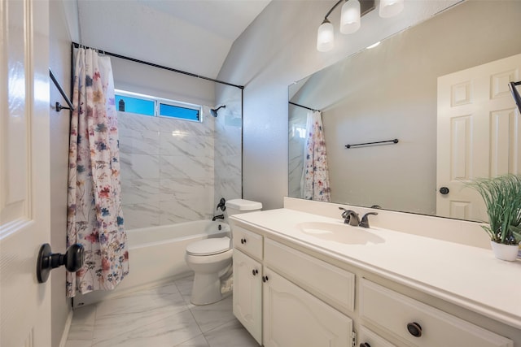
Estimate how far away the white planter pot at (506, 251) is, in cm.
71.6
